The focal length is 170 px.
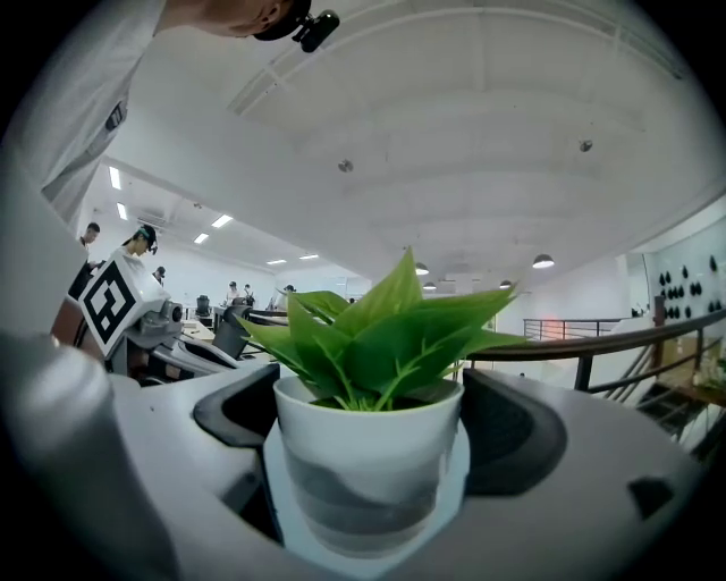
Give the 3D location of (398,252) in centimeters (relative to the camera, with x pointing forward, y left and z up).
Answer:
(596.7, -107.3, 119.9)

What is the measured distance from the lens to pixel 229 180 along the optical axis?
5.142ft

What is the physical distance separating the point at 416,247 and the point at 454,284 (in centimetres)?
226.8

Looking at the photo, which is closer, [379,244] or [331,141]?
[331,141]

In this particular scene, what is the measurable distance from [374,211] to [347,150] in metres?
1.82

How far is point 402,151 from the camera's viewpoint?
2328 mm

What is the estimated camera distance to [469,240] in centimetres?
455.9

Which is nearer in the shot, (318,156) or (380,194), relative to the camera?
(318,156)

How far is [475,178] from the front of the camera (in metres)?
2.58

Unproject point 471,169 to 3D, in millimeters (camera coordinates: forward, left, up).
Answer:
(2411, -1815, 2061)

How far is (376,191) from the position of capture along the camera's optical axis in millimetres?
3357

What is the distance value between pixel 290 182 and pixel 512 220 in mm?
4901

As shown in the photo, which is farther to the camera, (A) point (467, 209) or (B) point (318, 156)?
(A) point (467, 209)

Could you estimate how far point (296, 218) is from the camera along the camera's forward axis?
8.681 ft

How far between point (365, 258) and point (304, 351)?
4.92 meters

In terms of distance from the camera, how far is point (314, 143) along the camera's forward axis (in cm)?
218.2

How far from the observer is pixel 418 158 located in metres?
2.42
